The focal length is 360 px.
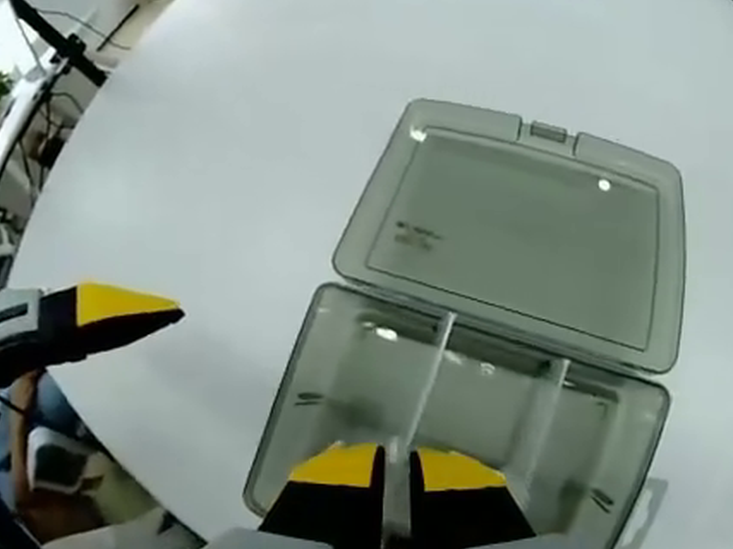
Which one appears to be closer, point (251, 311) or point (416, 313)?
point (416, 313)

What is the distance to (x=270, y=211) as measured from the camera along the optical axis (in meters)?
0.24

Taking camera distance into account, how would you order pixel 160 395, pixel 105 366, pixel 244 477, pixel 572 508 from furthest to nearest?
pixel 105 366
pixel 160 395
pixel 244 477
pixel 572 508

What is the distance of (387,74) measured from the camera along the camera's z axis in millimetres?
249

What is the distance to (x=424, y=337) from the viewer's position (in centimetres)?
18.0

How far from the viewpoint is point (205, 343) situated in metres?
0.22

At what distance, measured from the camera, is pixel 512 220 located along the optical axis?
0.16 meters

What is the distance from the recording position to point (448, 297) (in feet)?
0.51

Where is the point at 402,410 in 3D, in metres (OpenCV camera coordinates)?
(0.017, 0.069, 0.174)

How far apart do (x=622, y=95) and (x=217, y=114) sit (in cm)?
33.9

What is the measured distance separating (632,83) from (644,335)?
200mm

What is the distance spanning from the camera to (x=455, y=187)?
0.576 ft

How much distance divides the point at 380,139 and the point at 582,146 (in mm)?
128

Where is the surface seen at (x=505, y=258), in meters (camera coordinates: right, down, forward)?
(0.063, -0.008, 0.157)

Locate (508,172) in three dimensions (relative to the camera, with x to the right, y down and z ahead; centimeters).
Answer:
(7.2, -5.3, 17.2)

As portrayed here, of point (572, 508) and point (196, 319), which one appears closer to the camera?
point (572, 508)

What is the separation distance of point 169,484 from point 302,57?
1.203ft

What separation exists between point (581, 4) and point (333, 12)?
0.25 metres

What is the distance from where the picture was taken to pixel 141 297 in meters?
0.13

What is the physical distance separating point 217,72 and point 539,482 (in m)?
0.44

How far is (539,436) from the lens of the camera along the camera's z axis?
15.0 centimetres

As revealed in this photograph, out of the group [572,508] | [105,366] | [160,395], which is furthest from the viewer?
[105,366]

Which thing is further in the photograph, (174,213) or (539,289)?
(174,213)
